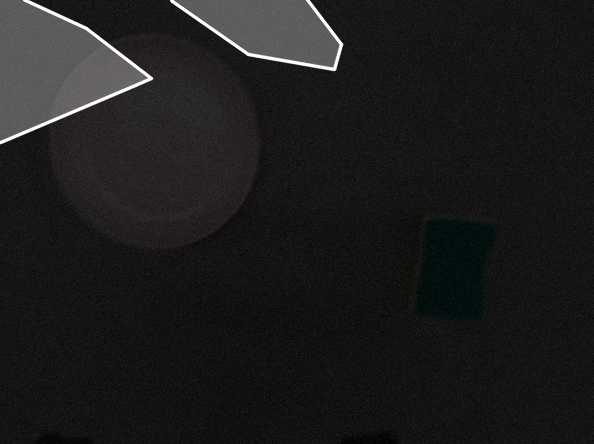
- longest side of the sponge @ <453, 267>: 10.2 centimeters
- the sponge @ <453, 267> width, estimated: 6.8 centimeters
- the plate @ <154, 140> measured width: 20.0 centimeters
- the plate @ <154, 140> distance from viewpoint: 55.2 centimeters
